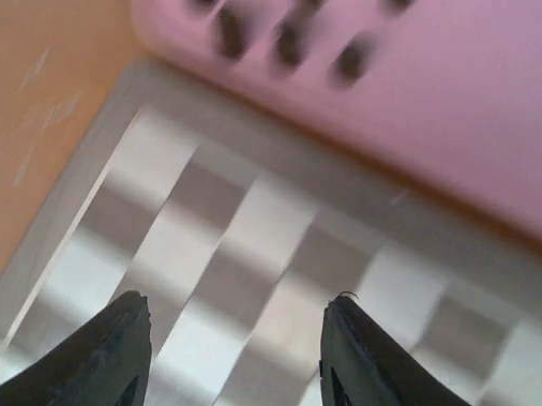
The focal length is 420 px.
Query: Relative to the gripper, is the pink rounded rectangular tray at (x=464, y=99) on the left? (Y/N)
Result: N.
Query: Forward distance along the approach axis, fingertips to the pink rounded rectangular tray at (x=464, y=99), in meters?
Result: Around 0.134m to go.
